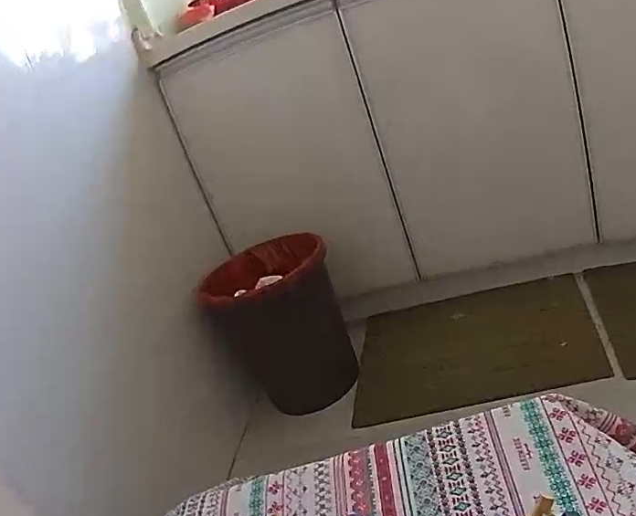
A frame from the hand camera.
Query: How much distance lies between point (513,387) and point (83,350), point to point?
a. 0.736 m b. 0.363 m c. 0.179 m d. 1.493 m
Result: a
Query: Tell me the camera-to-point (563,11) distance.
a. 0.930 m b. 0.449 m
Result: a
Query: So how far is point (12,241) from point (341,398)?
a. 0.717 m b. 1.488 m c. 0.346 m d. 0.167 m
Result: a
